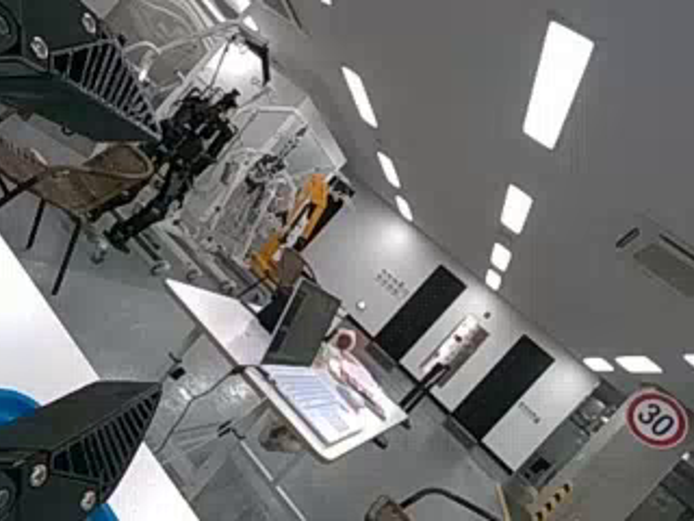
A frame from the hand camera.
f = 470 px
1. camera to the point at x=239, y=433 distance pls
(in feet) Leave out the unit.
3.7
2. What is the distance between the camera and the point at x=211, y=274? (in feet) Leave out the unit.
15.1
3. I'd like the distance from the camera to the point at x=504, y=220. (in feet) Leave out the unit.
19.5
